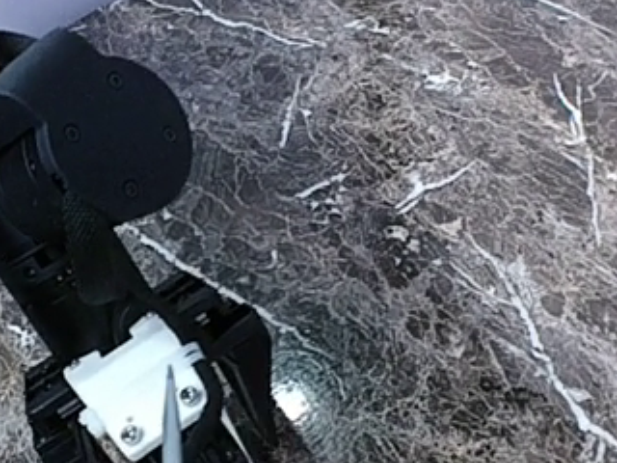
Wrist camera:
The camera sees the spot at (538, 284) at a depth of 38.9cm.
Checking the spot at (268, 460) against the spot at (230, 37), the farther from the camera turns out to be the spot at (230, 37).
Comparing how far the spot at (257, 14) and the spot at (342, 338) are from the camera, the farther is the spot at (257, 14).
